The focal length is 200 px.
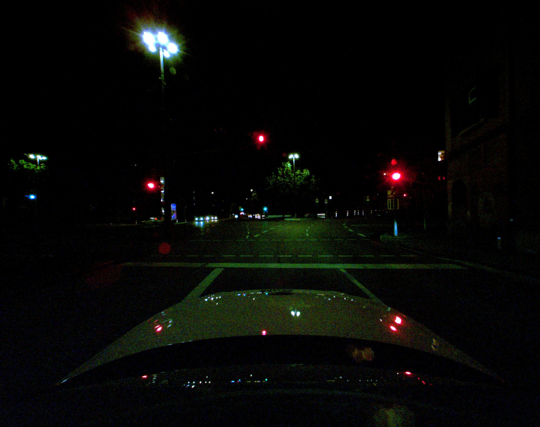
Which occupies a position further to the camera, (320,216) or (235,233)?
(320,216)

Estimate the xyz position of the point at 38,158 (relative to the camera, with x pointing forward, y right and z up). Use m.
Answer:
(34.23, -39.80, 9.01)

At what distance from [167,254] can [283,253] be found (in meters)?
4.57

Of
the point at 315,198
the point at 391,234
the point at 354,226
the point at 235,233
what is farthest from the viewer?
the point at 315,198

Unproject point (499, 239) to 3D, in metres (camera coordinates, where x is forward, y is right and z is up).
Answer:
(6.74, 7.51, -0.90)

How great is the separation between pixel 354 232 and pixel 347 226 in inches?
186

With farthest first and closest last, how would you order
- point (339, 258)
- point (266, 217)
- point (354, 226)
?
point (266, 217)
point (354, 226)
point (339, 258)

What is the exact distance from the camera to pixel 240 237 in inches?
507

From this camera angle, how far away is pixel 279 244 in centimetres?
964

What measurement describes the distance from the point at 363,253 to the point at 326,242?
3038 millimetres

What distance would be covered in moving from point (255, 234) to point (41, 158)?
4417 cm

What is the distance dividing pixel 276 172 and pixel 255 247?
3677 centimetres

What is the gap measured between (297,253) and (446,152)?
9.35m

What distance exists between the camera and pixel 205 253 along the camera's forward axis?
792 cm

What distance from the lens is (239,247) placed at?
9.28 metres

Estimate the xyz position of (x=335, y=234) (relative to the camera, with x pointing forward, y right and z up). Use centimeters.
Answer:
(1343, 409, -145)

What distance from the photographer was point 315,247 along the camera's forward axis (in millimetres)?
8624

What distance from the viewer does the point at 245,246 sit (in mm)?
9508

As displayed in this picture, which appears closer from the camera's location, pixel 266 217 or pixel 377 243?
pixel 377 243

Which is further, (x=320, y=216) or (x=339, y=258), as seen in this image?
(x=320, y=216)

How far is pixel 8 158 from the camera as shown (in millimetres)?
17396

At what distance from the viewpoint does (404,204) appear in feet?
94.9

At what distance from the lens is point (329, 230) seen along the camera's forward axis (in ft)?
52.1
